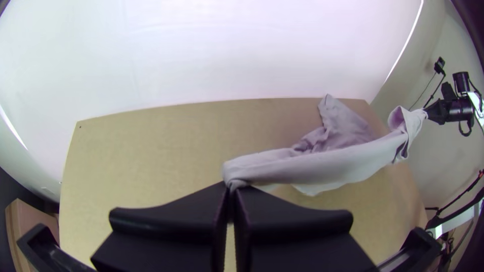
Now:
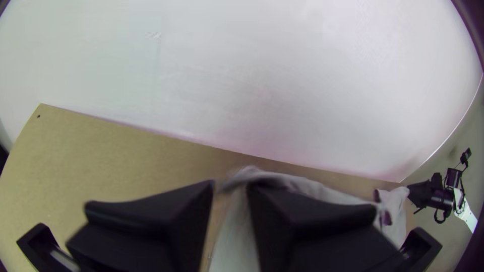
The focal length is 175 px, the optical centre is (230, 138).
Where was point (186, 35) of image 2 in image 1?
[142, 63]
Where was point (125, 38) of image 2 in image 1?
[120, 73]
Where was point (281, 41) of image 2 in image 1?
[178, 49]
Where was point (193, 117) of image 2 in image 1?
[159, 94]
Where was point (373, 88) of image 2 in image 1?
[244, 42]
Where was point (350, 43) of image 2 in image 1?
[210, 32]
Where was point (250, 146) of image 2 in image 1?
[193, 98]
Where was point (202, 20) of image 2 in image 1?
[146, 56]
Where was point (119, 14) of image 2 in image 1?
[113, 65]
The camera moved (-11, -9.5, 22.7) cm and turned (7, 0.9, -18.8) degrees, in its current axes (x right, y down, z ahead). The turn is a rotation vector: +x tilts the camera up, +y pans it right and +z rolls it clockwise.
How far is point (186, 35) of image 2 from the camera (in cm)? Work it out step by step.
Match in image 1: (142, 63)
Lens distortion: too large to triangulate
Depth ~ 13.6 cm
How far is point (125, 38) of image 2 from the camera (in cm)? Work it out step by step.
Match in image 1: (120, 73)
Lens distortion: too large to triangulate
Depth ~ 12.7 cm
